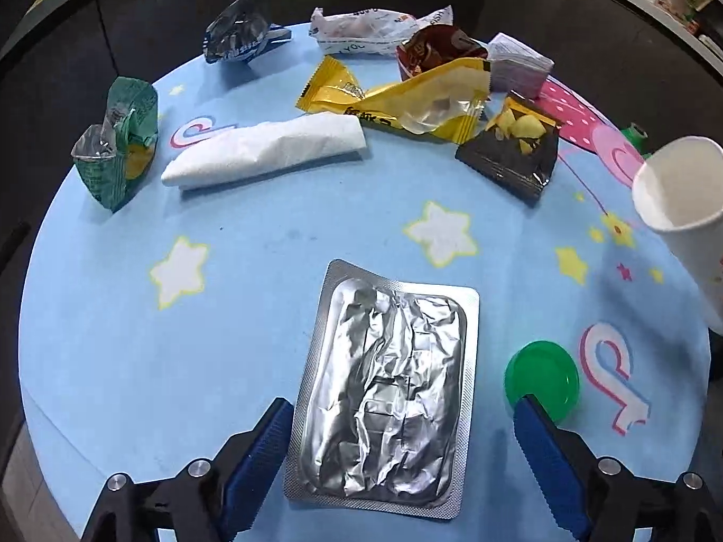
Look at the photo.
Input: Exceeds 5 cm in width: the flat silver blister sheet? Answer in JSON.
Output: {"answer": true}
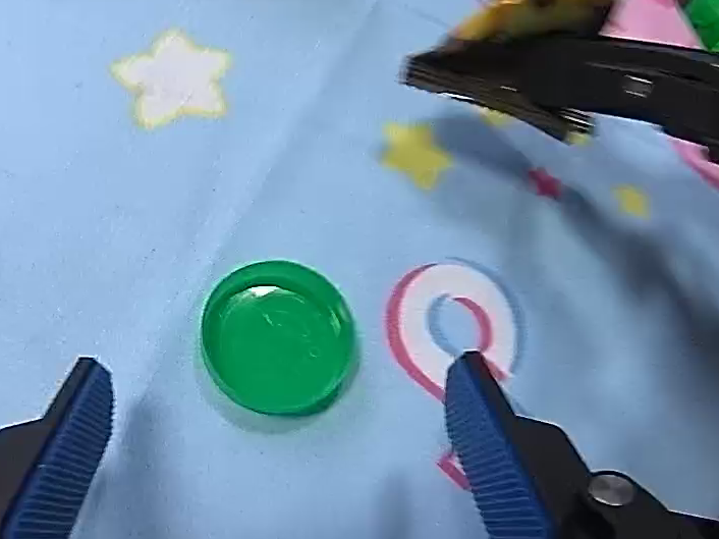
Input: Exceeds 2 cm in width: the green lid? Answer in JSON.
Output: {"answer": true}
